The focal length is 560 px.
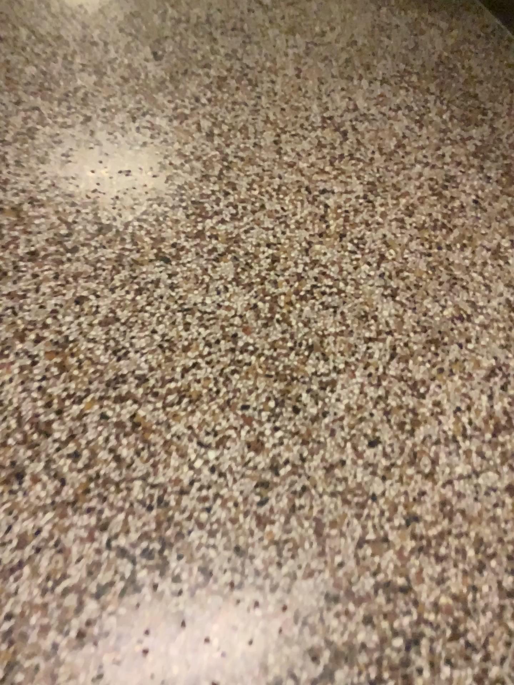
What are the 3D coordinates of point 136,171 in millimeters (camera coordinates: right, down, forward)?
(-364, -501, 1718)

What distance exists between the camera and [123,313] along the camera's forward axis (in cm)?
140

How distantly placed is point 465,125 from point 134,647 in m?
1.93

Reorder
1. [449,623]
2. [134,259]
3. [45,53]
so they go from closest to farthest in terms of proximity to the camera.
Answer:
1. [449,623]
2. [134,259]
3. [45,53]

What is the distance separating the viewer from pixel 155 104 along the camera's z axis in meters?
1.93

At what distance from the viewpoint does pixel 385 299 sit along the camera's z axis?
1.51 m

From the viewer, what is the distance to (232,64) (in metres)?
2.13

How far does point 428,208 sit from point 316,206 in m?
0.36

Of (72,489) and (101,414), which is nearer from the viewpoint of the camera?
(72,489)

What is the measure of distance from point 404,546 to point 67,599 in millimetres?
649

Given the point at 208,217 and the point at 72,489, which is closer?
the point at 72,489

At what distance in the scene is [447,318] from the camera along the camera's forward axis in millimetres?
1487

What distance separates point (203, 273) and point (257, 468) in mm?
563

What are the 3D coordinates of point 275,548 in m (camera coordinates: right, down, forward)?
(0.04, 0.42, 1.10)

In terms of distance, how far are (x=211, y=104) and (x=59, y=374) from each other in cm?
117

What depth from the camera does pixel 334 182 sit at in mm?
1775

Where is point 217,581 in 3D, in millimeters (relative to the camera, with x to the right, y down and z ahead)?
(-73, 460, 1056)

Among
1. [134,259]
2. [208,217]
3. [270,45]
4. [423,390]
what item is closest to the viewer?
[423,390]

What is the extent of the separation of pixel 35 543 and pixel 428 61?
2.23 meters

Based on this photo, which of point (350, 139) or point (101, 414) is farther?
point (350, 139)

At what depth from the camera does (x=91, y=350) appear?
1.33m

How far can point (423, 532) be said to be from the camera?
1146 mm

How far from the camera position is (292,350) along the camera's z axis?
1384 millimetres
